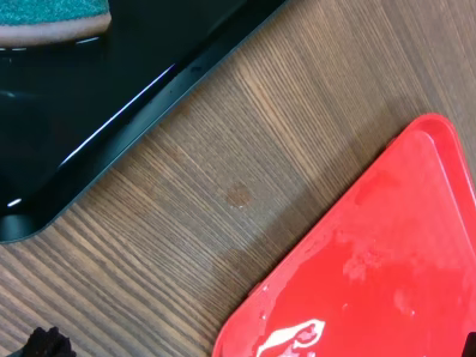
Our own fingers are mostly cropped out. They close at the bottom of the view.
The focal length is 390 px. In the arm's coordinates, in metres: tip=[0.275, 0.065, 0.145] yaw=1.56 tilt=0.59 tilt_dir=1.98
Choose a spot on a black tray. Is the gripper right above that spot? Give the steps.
Black tray: pixel (62, 132)
Spot straight below the gripper: (124, 218)
Error right in the picture ~ -0.029 m
Error up in the picture ~ 0.050 m
Picture right, in the arm's axes = (cos(yaw), sin(yaw)) = (cos(1.56), sin(1.56)) = (0.011, 1.000)
Picture up, in the arm's axes = (-sin(yaw), cos(yaw)) = (-1.000, 0.011)
Move = error right * picture right + error up * picture up = -0.029 * (0.011, 1.000) + 0.050 * (-1.000, 0.011) = (-0.050, -0.028) m
New position = tip + move = (0.275, 0.065) + (-0.050, -0.028) = (0.225, 0.037) m
Distance to move = sqrt((-0.050)**2 + (-0.028)**2) = 0.057 m
Lined up (within 0.02 m)? 0.057 >= 0.02, so no
